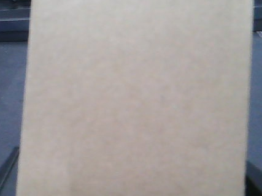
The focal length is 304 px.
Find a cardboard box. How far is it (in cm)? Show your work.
Location: (134, 105)
Edges: (25, 87), (248, 98)
Size in pixels = sqrt((248 - 25)^2 + (98 - 87)^2) = 223 px
True size ≈ 5.6 cm
Depth = focal length * true size / size in pixels = 304 * 5.6 / 223 = 7.6 cm
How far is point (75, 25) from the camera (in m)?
0.077
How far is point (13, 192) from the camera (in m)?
0.091
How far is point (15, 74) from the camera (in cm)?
88.6
